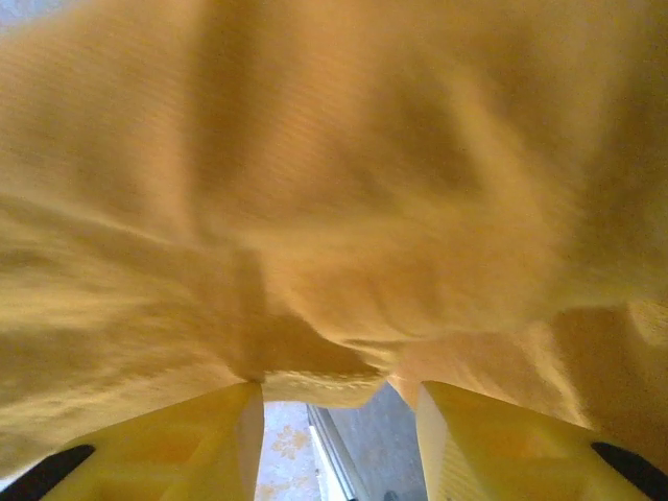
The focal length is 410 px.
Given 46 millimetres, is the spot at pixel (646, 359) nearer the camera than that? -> No.
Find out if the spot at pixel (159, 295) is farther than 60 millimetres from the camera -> Yes.
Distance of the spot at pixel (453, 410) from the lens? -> 73 millimetres.
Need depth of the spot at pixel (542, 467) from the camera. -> 58 millimetres.
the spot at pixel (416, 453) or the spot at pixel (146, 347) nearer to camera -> The spot at pixel (146, 347).
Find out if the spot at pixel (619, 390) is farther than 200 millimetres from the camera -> No.
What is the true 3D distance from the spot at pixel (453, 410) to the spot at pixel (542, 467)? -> 17 millimetres.
